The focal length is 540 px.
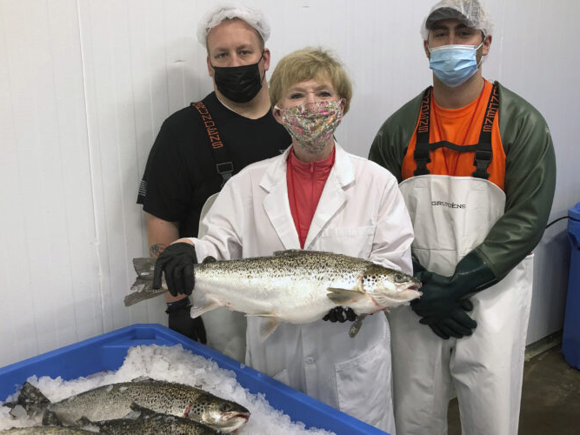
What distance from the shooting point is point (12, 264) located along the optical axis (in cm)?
206

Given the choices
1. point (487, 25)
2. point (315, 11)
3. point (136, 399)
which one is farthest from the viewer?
point (315, 11)

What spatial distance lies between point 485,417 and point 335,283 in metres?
1.27

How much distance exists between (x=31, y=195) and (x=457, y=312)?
1.77 metres

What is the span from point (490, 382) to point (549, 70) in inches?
109

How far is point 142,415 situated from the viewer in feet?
4.99

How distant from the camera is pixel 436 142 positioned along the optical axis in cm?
235

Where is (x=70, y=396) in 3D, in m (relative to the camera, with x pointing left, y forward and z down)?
(0.73, 1.82, 0.60)

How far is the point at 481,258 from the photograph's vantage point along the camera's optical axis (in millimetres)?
2205

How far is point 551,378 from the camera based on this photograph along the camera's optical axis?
409 centimetres

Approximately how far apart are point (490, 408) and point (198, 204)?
1532 mm

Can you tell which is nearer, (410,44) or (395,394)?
(395,394)

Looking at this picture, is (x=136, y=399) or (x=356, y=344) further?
(x=356, y=344)

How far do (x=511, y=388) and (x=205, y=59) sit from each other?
79.9 inches

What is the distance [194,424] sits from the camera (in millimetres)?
1420

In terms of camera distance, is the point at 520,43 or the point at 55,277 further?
the point at 520,43

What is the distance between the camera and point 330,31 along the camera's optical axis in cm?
287

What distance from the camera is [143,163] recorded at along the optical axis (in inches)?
93.4

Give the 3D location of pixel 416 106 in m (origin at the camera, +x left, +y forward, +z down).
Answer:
(-0.57, 2.46, -0.50)

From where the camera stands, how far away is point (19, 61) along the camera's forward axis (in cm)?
198

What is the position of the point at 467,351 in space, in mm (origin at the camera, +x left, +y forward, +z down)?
(-772, 2362, 585)

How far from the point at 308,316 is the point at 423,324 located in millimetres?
1010

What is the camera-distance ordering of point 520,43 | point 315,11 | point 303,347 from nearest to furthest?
1. point 303,347
2. point 315,11
3. point 520,43
